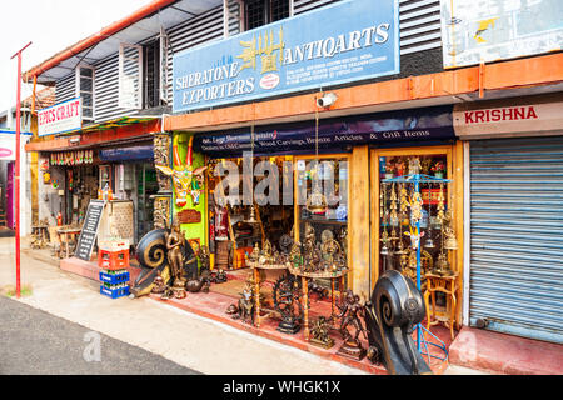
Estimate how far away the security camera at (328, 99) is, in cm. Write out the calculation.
Endpoints: (316, 99), (336, 99)
Actual span ≈ 35.8 cm
Span in the image = 336 - 316 = 20 px
Focal length ≈ 360 px
Depth = focal length × actual span / span in the image = 360 × 35.8 / 20 = 644.4 cm
